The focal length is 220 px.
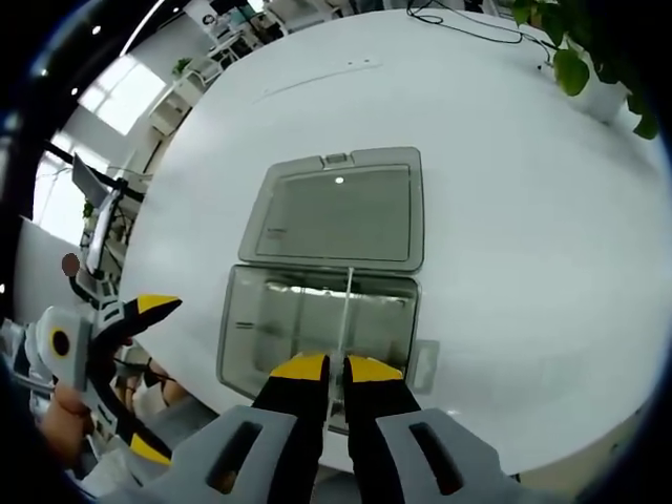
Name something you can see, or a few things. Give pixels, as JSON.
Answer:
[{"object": "clear divider", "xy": [347, 300]}, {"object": "open clear plastic box", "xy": [314, 321]}]

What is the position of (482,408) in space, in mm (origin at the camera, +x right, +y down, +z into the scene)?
(122, 127, 123)

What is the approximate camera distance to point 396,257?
159 millimetres

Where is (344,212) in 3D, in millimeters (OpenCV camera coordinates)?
(7, -39, 192)

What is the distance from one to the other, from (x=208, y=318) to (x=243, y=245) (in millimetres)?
129

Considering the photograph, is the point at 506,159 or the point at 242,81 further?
the point at 242,81

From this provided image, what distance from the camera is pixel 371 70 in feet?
0.93

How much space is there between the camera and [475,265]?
161 mm

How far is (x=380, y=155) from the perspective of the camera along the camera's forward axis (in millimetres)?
190

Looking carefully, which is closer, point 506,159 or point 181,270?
point 506,159

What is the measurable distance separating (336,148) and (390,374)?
24.5 cm

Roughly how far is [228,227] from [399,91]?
311 millimetres

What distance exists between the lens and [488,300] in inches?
5.88

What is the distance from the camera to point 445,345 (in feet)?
0.50

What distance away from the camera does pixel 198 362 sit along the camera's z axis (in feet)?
0.78

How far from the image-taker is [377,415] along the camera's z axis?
6.3 centimetres

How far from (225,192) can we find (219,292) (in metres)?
0.16

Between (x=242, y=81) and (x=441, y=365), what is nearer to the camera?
(x=441, y=365)
